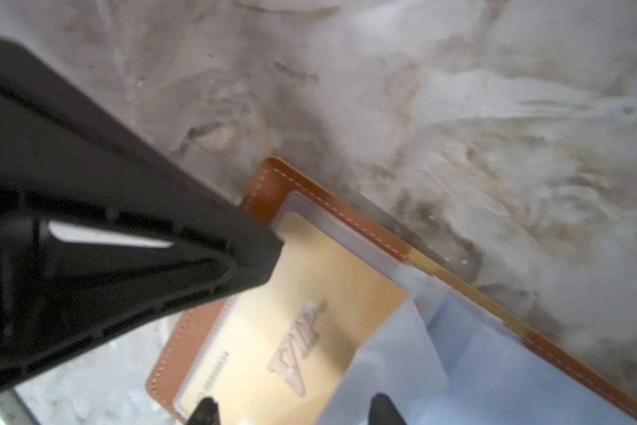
how far in front of the tool tip is the gold card at (x=289, y=335), along the approach
Use millimeters. Projected onto the approach axis, the distance from the fingertips to the gold card at (x=289, y=335) comes to 40 mm.
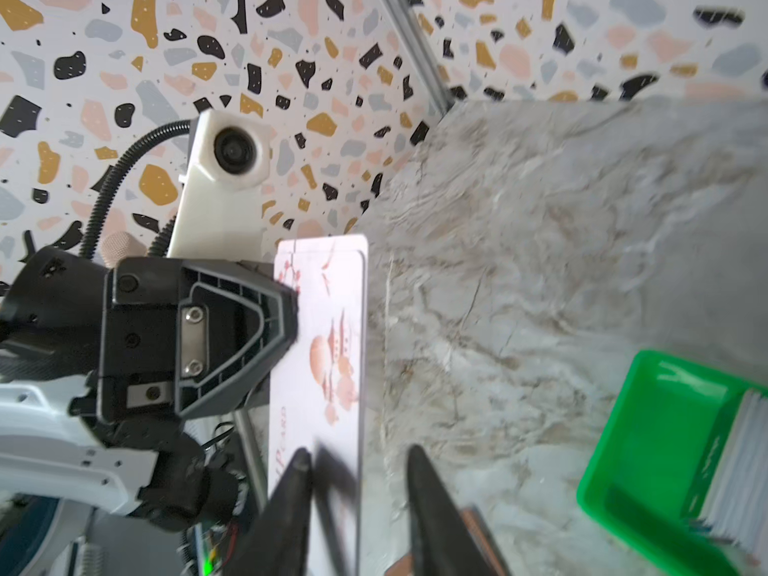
how far in front of the tool tip is the green tray at (x=652, y=422), along the approach
Use millimeters. Projected onto the approach axis, the distance from the fingertips to the green tray at (x=652, y=422) comes to 131 mm.
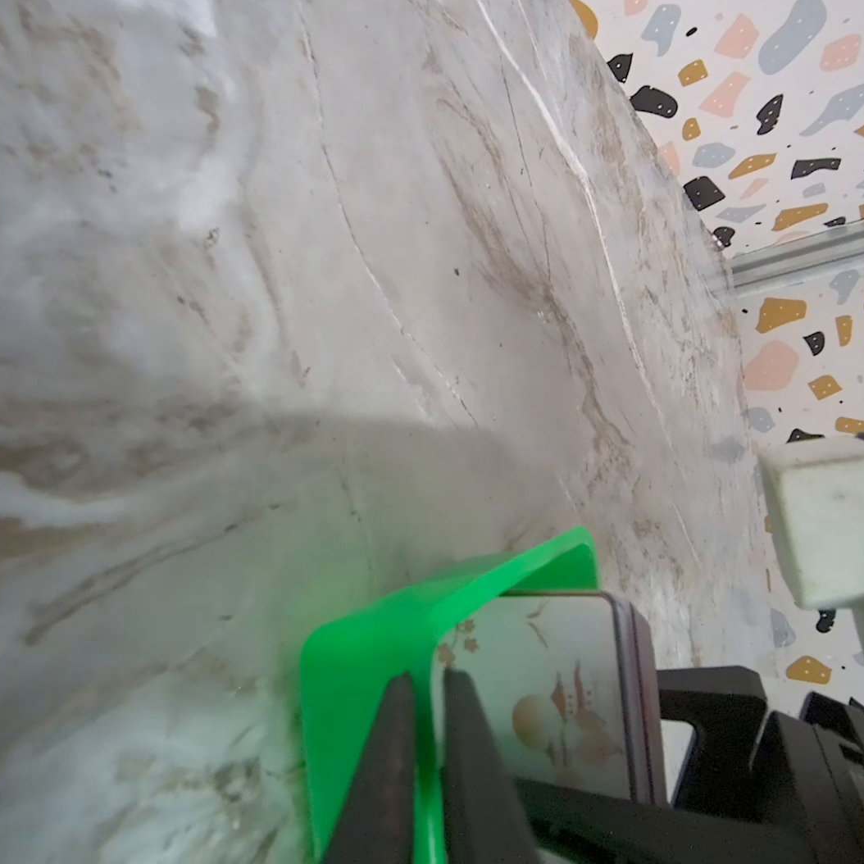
how far in front of the tool tip is the pale illustrated card at (x=554, y=698), along the approach
Use millimeters. Projected onto the approach axis, the distance from the fingertips to the pale illustrated card at (x=554, y=698) comes to 22 mm.
